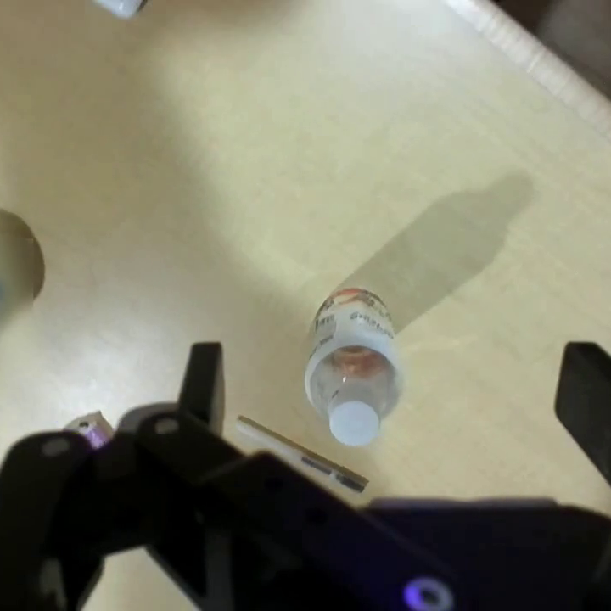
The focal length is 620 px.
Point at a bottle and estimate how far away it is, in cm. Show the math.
Location: (352, 370)
Edges: (309, 360), (400, 373)
Size in pixels = √((400 - 309)² + (373 - 360)²) = 92 px
True size ≈ 6.1 cm
Distance = focal length × true size / size in pixels = 620 × 6.1 / 92 = 41.1 cm
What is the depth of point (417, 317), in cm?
55.5
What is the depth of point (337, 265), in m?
0.550
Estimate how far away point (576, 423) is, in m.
0.153
